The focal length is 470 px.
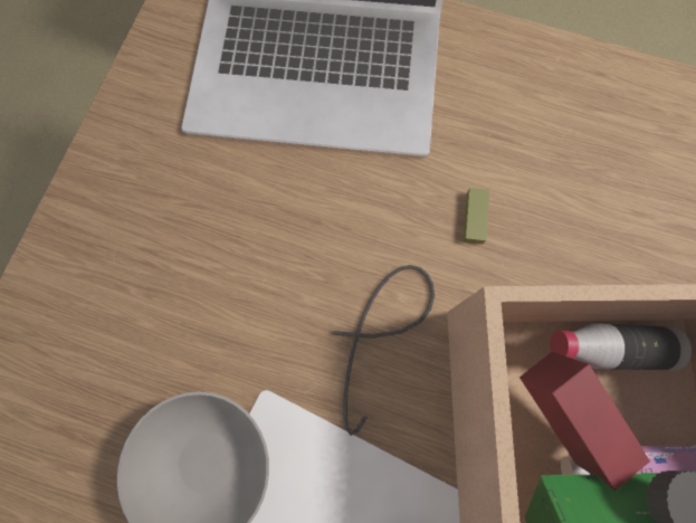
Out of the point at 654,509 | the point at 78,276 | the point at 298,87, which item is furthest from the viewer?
the point at 298,87

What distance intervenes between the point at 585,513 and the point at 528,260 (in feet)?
0.937

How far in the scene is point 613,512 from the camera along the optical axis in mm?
433

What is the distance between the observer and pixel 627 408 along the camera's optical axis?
554 millimetres

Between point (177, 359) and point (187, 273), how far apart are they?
107 millimetres

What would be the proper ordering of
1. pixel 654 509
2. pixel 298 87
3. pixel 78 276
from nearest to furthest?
pixel 654 509 < pixel 78 276 < pixel 298 87

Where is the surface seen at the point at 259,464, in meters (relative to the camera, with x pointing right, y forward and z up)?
(-0.097, 0.520, -0.223)

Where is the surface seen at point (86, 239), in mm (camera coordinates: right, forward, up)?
(-338, 613, 28)

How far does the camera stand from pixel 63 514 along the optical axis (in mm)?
536

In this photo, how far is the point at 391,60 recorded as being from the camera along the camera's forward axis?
656 mm

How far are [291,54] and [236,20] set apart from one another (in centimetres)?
9.7

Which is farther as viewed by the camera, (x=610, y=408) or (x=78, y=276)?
(x=78, y=276)

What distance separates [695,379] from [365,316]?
1.296 ft

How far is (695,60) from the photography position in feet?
5.599

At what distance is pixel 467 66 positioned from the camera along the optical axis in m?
0.667

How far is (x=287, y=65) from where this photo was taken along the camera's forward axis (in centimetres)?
65.7

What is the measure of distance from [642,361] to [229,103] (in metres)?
0.592

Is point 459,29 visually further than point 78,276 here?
Yes

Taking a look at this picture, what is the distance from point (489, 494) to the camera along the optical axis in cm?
41.0

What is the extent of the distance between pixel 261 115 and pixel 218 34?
0.145 metres

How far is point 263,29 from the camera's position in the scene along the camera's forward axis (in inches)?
26.41

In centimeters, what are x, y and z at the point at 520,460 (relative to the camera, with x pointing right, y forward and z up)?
(19.7, 54.2, -22.8)
